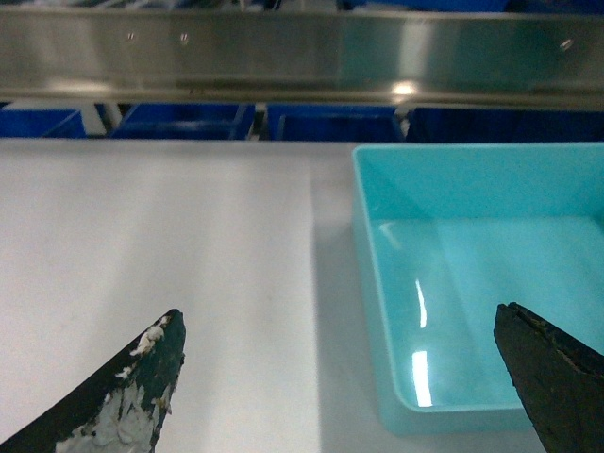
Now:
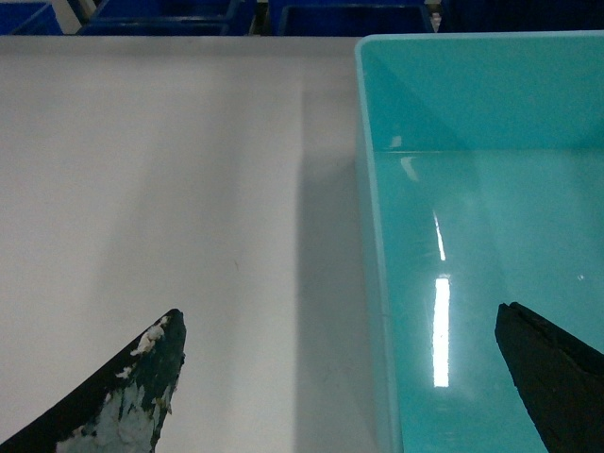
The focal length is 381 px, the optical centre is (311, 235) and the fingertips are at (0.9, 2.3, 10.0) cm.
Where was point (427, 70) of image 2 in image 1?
[405, 167]
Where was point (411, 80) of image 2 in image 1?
[394, 174]
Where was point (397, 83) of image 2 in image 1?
[383, 176]
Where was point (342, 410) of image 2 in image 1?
[353, 395]
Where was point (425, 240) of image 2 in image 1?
[407, 279]
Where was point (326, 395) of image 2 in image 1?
[340, 386]
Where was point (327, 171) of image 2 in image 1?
[330, 234]
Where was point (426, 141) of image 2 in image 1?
[402, 213]
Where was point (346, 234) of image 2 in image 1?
[349, 276]
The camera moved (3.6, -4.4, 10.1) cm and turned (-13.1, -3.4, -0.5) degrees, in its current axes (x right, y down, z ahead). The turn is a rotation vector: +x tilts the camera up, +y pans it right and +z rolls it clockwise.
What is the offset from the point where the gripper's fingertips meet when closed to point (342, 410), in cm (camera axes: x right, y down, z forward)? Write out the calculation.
Same point in image 1: (353, 395)
Lens distortion: small
Corrected for the turn = (353, 395) rotated by (13.1, 3.4, 0.5) degrees = (372, 301)
Disparity in y = 301 - 410 = -109 px
Pixels from centre = 301 - 235 = 66 px
Depth = (focal length × move down - pixels from centre × move ahead) / disparity = (381 × (-4.4) - 66 × 10.1) / (-109) = (-1676.4 - 666.6) / (-109) = -2343 / (-109) = 21.5 cm
Right of the camera = (x - centre x) × depth / focal length = (342 - 311) × 21.5 / 381 = 1.7 cm
Down from the camera = (y - centre y) × depth / focal length = (410 - 235) × 21.5 / 381 = 9.9 cm
Offset = (right, down, depth) - fingertips = (1.7, 9.9, 21.5) - (0.9, 2.3, 10.0) = (0.8, 7.6, 11.5) cm
If I closed now, would that point be between the fingertips? no
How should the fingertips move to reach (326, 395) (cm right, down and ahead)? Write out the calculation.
Same point in image 1: (340, 386)
Lens distortion: small
Corrected for the turn = (340, 386) rotated by (13.1, 3.4, 0.5) degrees = (360, 293)
Disparity in y = 293 - 395 = -102 px
Pixels from centre = 293 - 235 = 58 px
Depth = (focal length × move down - pixels from centre × move ahead) / disparity = (381 × (-4.4) - 58 × 10.1) / (-102) = (-1676.4 - 585.8) / (-102) = -2262.2 / (-102) = 22.2 cm
Right of the camera ≈ 0.8 cm
Down from the camera ≈ 9.5 cm
Offset = (right, down, depth) - fingertips = (0.8, 9.5, 22.2) - (0.9, 2.3, 10.0) = (-0.1, 7.2, 12.2) cm
If I closed now, would that point be between the fingertips? no
